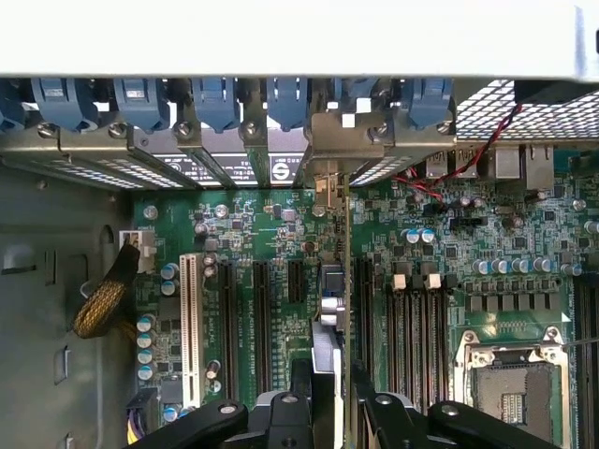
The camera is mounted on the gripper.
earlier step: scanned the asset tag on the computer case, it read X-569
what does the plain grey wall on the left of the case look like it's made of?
it looks like it's made of sheet metal.

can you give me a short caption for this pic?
a robot gripper reaching into an open computer case above a green circuit board.

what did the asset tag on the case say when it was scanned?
it read X-569

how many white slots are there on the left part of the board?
there's one long white slot.

Estimate the extra distance from the camera to the surface at (x=63, y=360) compared with the surface at (x=142, y=44). Reply in plain English.
Just about 3.4 inches.

